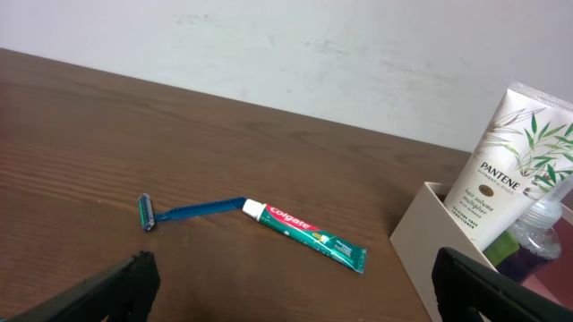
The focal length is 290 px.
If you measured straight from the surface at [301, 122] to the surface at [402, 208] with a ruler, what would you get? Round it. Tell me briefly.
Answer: The distance of the surface at [301, 122] from the surface at [402, 208] is about 27 centimetres.
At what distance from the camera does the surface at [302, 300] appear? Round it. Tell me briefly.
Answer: Looking through the camera, the surface at [302, 300] is about 27 centimetres away.
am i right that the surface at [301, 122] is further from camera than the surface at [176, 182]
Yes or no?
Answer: Yes
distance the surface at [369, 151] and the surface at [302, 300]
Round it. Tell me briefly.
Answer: As the crow flies, the surface at [369, 151] to the surface at [302, 300] is 35 centimetres.
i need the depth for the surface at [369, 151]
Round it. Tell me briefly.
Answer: In camera coordinates, the surface at [369, 151] has a depth of 55 centimetres.
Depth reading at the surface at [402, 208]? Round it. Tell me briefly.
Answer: The distance between the lens and the surface at [402, 208] is 42 centimetres.
